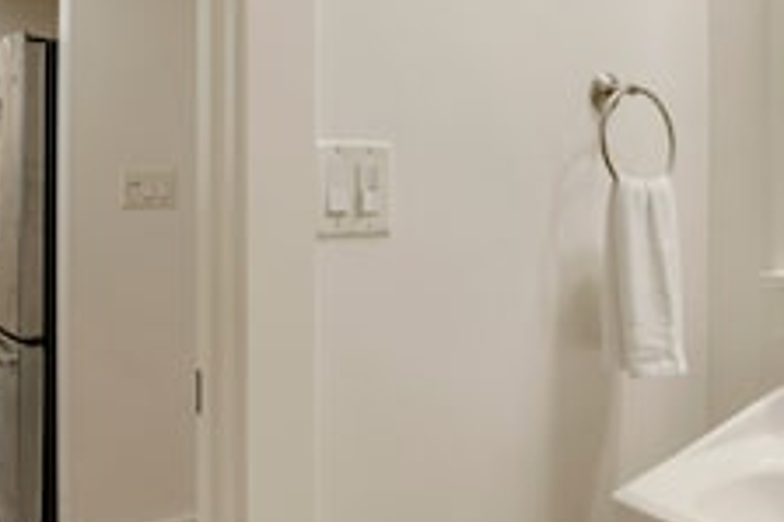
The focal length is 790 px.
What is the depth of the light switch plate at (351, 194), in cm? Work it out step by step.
Edges: (355, 140), (355, 237)
Physical span: about 13.8 cm
Apparent span = 237 - 140 = 97 px
Depth = focal length * physical span / apparent span = 790 * 13.8 / 97 = 112.4 cm
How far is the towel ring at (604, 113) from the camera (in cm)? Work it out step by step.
Edges: (618, 77), (618, 182)
Physical span: about 18.6 cm
Apparent span = 182 - 77 = 105 px
Depth = focal length * physical span / apparent span = 790 * 18.6 / 105 = 139.9 cm
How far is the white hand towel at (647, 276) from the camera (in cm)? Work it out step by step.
Edges: (638, 174), (649, 376)
Physical span: about 33.6 cm
Apparent span = sqrt((649 - 638)^2 + (376 - 174)^2) = 202 px
Depth = focal length * physical span / apparent span = 790 * 33.6 / 202 = 131.4 cm
